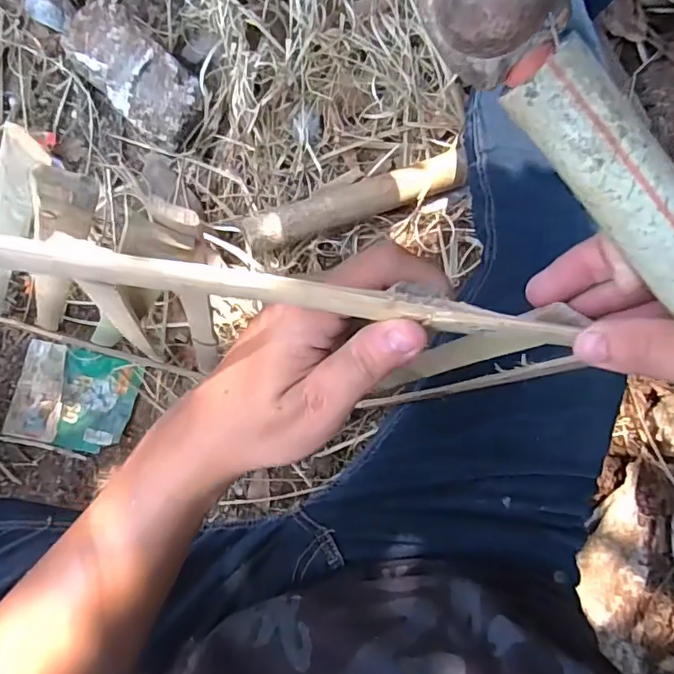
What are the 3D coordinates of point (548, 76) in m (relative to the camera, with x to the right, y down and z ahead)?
(0.057, -0.071, 0.148)

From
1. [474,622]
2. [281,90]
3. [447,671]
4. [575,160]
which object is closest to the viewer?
[575,160]

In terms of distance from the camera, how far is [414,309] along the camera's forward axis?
0.613 ft

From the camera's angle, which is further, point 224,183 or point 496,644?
point 224,183

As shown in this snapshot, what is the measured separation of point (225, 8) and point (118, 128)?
201 millimetres

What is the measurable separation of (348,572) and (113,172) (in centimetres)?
53.2

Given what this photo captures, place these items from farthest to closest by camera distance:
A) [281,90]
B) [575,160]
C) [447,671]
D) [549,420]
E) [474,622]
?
[281,90]
[549,420]
[474,622]
[447,671]
[575,160]

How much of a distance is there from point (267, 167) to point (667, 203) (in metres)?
0.560

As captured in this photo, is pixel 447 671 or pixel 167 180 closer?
pixel 447 671

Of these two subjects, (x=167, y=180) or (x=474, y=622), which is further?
(x=167, y=180)

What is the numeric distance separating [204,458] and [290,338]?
67 mm

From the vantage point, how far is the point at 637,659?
71.3 centimetres

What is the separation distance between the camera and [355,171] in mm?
675

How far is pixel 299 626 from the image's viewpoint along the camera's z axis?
30.5 centimetres

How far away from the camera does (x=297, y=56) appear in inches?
24.90

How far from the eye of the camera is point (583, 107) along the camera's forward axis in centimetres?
15.0

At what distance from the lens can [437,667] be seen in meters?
0.278

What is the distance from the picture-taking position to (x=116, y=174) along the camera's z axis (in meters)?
0.647

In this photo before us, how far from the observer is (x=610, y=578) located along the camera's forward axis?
71.6 centimetres

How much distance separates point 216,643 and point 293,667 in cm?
4.7

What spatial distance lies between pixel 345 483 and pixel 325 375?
0.277 metres

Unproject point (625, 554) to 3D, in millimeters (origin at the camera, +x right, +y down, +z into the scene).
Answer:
(373, 282, 724)

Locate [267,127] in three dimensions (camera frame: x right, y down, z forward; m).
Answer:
(-0.086, -0.256, 0.652)
